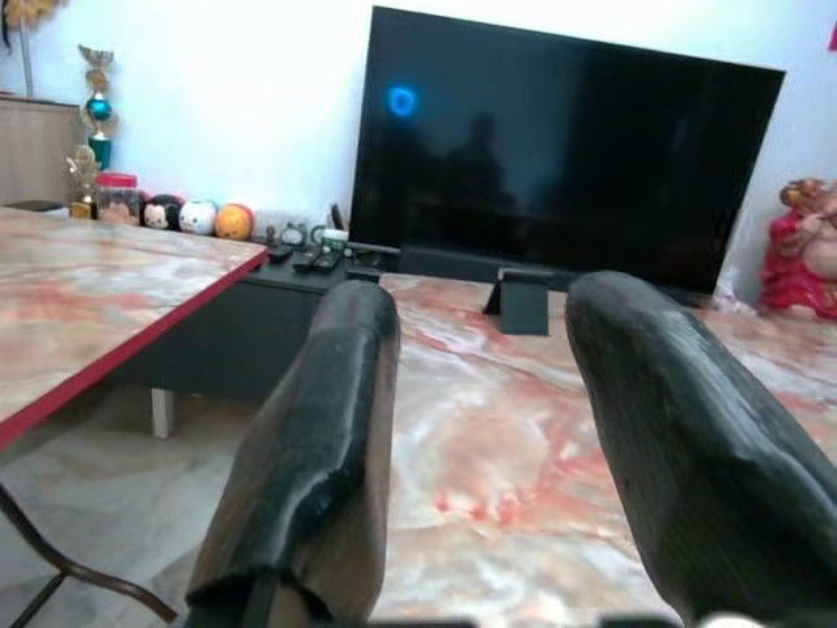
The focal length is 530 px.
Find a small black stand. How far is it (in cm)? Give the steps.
Location: (518, 297)
Edges: (515, 334), (519, 268)
Span in pixels = sqrt((519 - 515)**2 + (334 - 268)**2) = 66 px
Actual span ~ 8.4 cm
Distance from the camera = focal length * actual span / span in pixels = 530 * 8.4 / 66 = 67.5 cm
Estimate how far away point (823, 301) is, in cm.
143.6
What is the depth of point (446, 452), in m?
0.395
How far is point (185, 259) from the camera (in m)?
0.800
